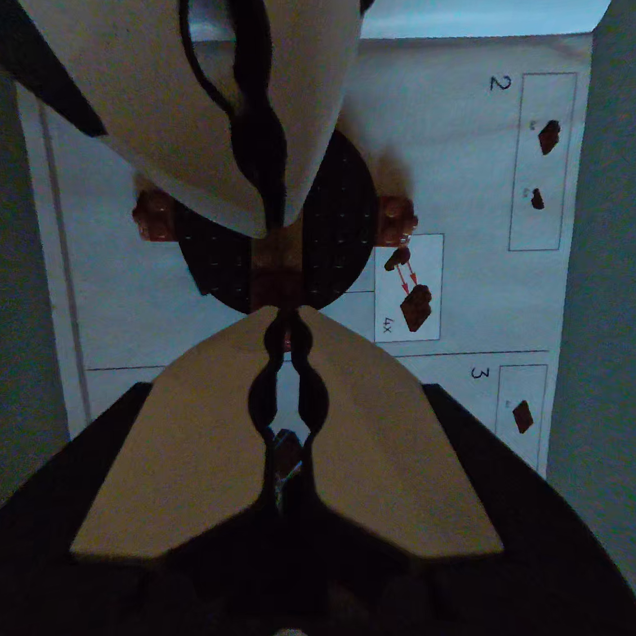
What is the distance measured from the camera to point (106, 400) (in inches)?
6.13

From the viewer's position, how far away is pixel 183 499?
0.068 meters

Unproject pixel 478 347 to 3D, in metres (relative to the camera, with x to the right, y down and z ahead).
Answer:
(0.057, 0.012, 0.165)

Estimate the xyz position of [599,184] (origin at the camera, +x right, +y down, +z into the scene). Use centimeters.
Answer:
(9.3, -4.3, 16.0)

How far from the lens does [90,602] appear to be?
0.054 m

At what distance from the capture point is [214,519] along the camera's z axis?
6.5cm

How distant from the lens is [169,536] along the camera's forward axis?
62mm

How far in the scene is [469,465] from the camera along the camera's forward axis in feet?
0.254

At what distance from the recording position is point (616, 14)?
0.499 feet

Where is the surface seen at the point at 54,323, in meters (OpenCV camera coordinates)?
(-0.090, 0.003, 0.150)

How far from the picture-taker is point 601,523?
182mm

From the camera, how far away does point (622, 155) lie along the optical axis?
15.9cm
